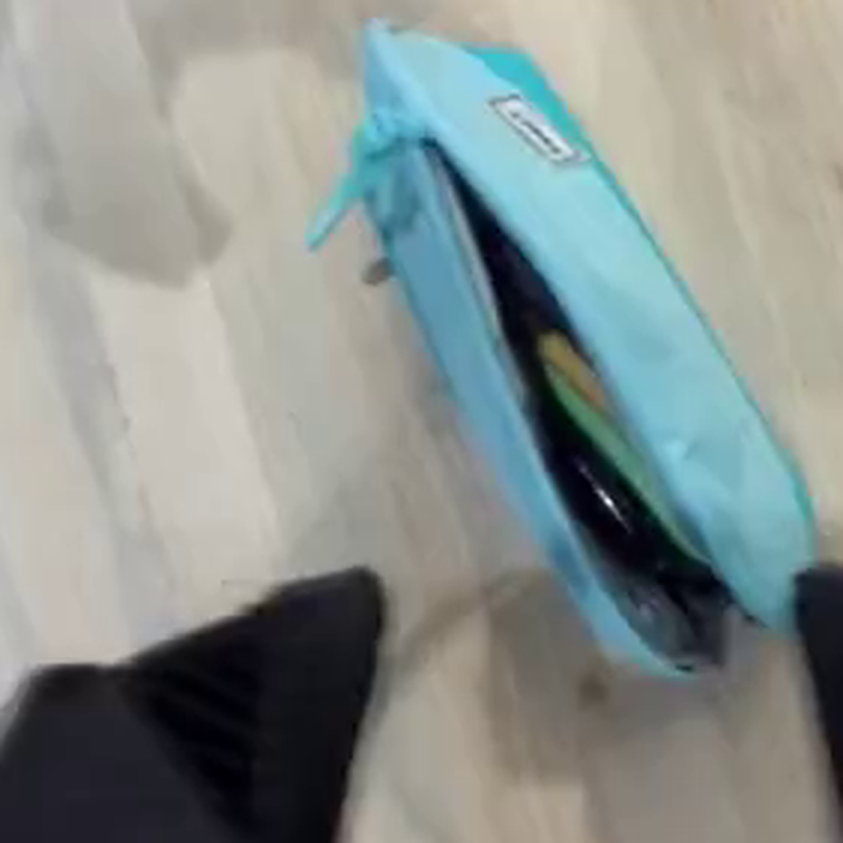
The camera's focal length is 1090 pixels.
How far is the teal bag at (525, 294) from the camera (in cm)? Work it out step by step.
Real size ≈ 20.1 cm
Endpoints: (364, 72), (761, 619)
Size in pixels = √((761 − 364)² + (619 − 72)²) = 676 px
Distance = focal length × real size ÷ size in pixels = 1090 × 20.1 ÷ 676 = 32.4 cm
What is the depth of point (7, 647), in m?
0.42
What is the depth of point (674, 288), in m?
0.36
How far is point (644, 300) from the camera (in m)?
0.33
